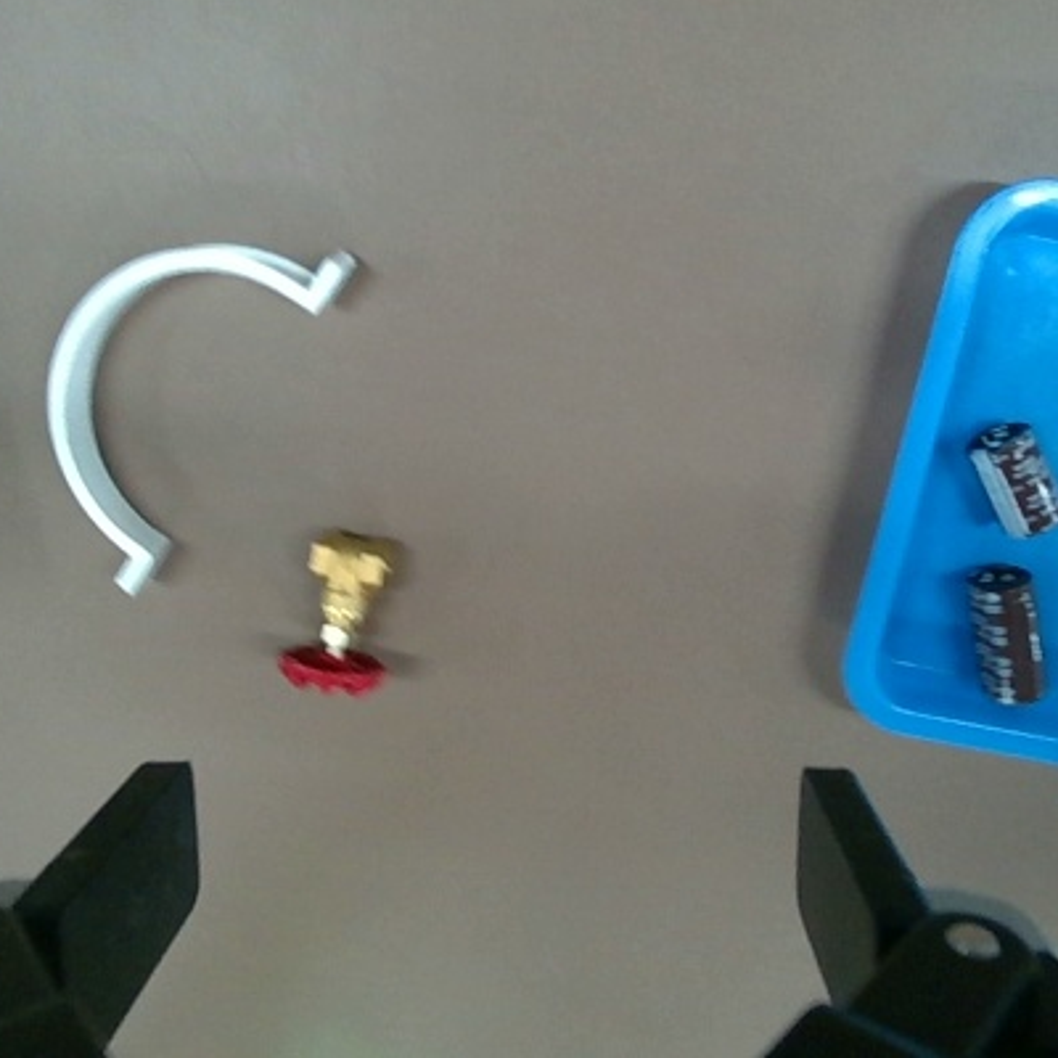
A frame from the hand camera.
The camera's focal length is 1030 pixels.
The horizontal direction the brass fitting must move in the image to reach the dark brown capacitor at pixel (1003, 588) is right.
Horizontal move in the image needed to bring the white curved clip to the brass fitting: right.
For the dark brown capacitor versus the white curved clip in the camera frame, the vertical direction is down.
the on-screen vertical direction for getting the white curved clip to the brass fitting is down
